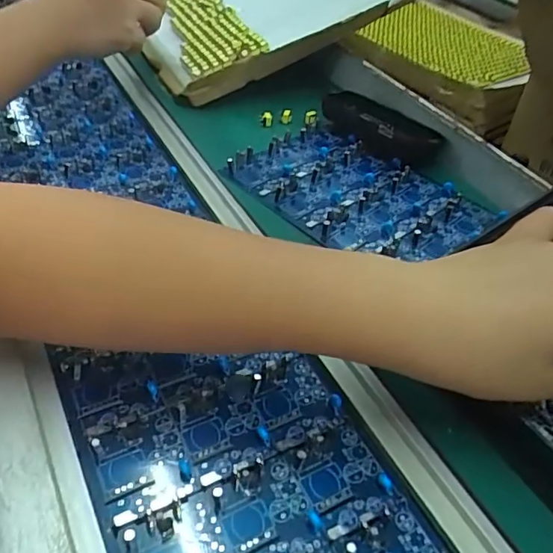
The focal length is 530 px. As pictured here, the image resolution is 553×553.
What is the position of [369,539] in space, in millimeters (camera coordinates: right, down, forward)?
(43, 121, 243)

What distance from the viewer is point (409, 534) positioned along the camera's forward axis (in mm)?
247

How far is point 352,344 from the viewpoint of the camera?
0.24m

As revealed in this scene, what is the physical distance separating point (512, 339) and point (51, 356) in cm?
23.9

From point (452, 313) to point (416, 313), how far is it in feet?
0.05

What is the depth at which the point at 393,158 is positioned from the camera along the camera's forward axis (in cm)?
44.0

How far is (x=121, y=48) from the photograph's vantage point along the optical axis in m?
0.46

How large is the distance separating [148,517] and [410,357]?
5.51 inches

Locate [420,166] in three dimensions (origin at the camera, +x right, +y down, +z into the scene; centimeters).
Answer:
(11.6, -8.9, 42.8)

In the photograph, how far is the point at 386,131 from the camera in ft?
1.47

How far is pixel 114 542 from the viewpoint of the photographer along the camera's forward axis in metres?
0.23

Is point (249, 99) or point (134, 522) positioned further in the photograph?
point (249, 99)

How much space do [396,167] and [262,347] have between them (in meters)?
0.24

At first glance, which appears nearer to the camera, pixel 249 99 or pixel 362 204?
pixel 362 204

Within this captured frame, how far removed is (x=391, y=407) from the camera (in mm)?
279

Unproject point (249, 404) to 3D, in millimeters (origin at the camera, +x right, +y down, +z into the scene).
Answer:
(-15, 70, 289)

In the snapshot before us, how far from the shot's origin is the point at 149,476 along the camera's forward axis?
258mm

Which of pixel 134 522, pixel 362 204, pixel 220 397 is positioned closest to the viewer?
pixel 134 522

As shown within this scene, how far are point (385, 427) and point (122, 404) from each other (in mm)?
141

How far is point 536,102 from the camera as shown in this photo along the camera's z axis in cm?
59.6

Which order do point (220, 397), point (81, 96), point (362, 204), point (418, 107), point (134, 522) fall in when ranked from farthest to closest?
point (81, 96), point (418, 107), point (362, 204), point (220, 397), point (134, 522)

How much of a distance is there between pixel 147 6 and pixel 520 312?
40.8 cm

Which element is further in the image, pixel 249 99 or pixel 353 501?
pixel 249 99
